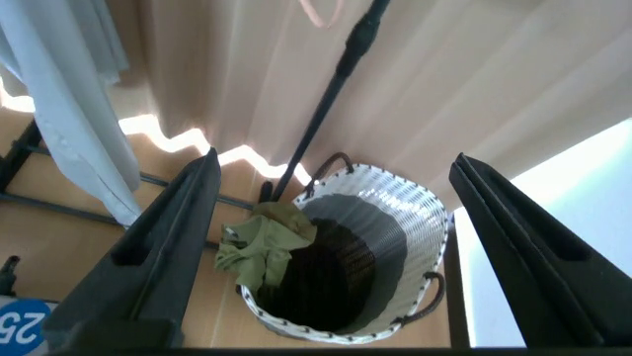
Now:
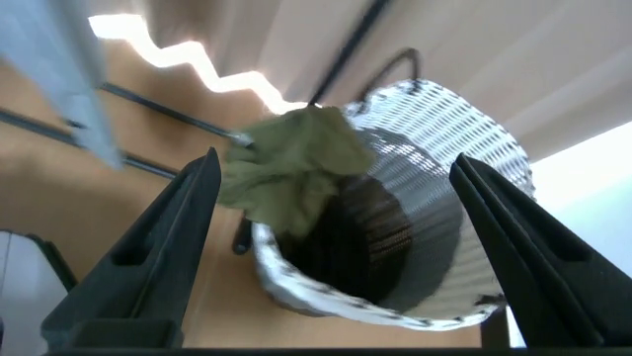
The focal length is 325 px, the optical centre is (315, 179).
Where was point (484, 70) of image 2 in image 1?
[420, 134]
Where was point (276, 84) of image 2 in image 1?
[263, 154]
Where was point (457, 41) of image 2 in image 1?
[393, 118]
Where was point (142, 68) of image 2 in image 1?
[158, 154]
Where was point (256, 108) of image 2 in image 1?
[249, 173]
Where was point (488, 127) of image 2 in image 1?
[412, 188]
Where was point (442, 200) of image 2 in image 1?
[393, 240]
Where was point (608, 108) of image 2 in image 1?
[523, 154]
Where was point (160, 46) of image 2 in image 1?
[170, 137]
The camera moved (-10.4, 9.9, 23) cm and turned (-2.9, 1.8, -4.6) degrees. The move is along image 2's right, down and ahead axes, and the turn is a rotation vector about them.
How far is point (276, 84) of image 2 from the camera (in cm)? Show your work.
In image 1: (263, 154)
Lens distortion: small
Corrected for the turn = (263, 154) rotated by (2.9, -1.8, 4.6) degrees = (255, 133)
Shift in y = 133 - 84 = 49 px
Pixels from centre = 133 - 179 = -46 px
Depth = (focal length * move down - pixels from centre * move ahead) / shift = (325 * 9.9 - (-46) * 23) / 49 = (3217.5 - (-1058)) / 49 = 4275.5 / 49 = 87.3 cm
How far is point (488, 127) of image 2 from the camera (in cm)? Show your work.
In image 1: (412, 188)
Lens distortion: small
Corrected for the turn = (412, 188) rotated by (2.9, -1.8, 4.6) degrees = (401, 179)
Shift in x = 401 - 488 = -87 px
Pixels from centre = 401 - 315 = 86 px
Depth = (focal length * move right - pixels from centre * move ahead) / shift = (325 * (-10.4) - 86 * 23) / (-87) = (-3380 - 1978) / (-87) = -5358 / (-87) = 61.6 cm
